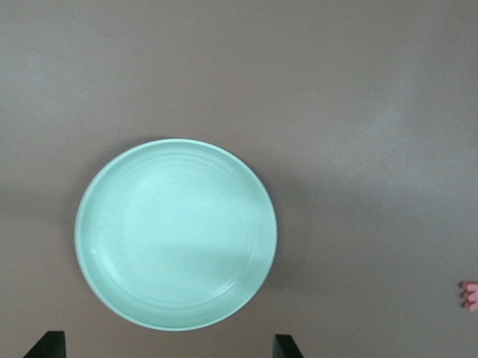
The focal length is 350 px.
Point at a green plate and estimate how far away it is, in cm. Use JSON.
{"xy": [175, 234], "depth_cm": 37.2}
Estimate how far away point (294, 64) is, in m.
0.345
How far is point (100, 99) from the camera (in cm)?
34.2
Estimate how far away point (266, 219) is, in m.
0.357
